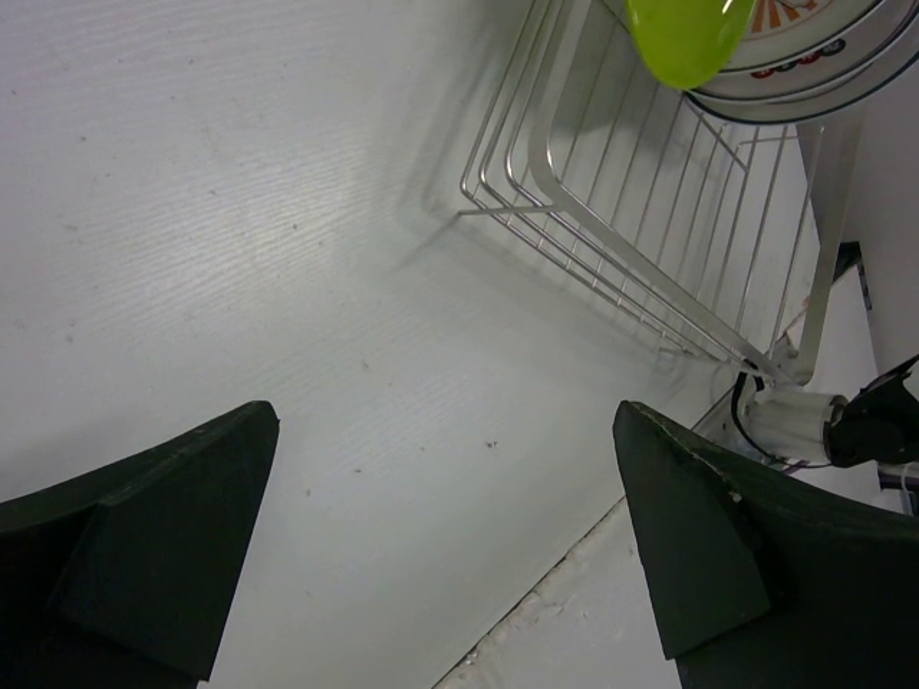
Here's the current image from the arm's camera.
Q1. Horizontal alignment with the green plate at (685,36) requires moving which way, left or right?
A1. right

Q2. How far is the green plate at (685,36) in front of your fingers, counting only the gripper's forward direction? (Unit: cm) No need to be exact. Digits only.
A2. 27

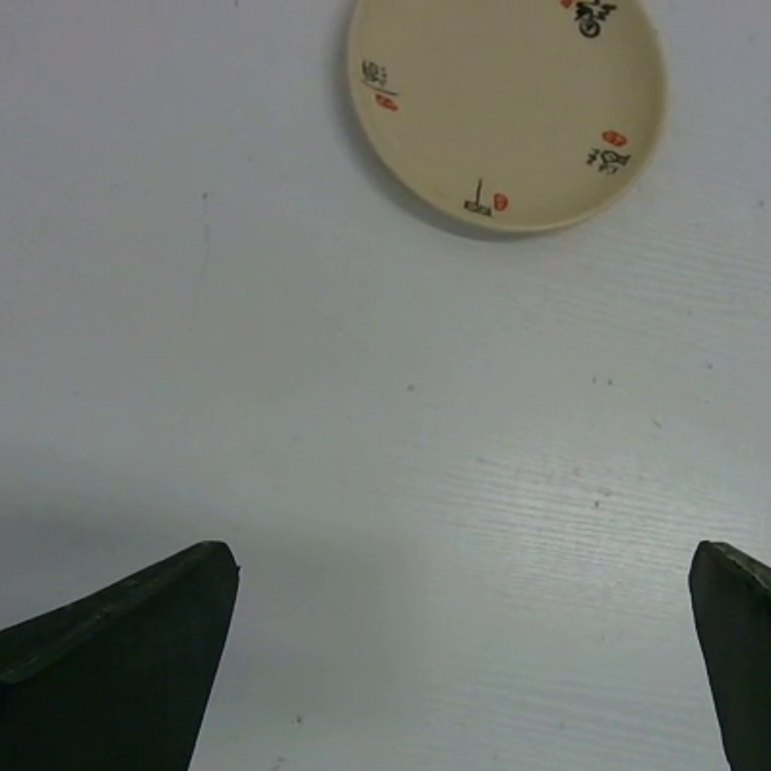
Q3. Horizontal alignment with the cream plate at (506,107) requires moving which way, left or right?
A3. right

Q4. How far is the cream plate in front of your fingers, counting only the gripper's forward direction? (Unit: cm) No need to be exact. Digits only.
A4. 27

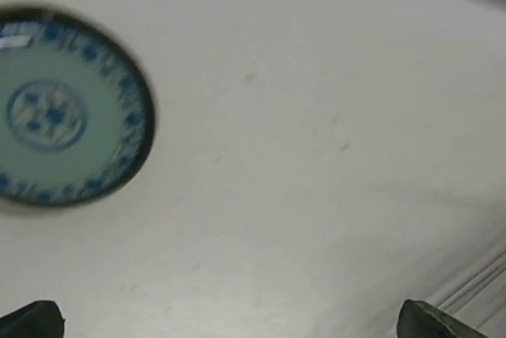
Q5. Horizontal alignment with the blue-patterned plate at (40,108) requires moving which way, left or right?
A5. left

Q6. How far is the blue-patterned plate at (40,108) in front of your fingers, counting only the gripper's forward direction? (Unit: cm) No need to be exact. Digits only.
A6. 24

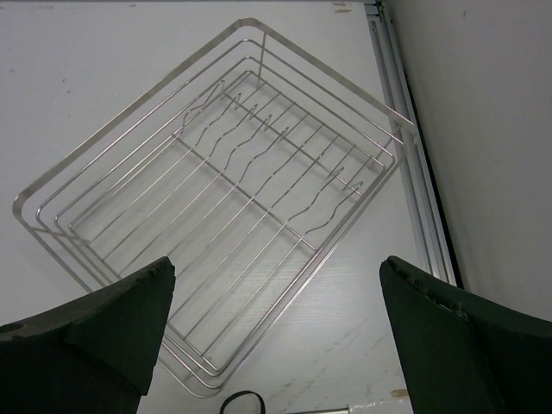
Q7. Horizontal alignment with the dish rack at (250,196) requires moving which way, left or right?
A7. left

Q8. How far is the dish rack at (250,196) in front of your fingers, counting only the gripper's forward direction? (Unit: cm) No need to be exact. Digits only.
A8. 27

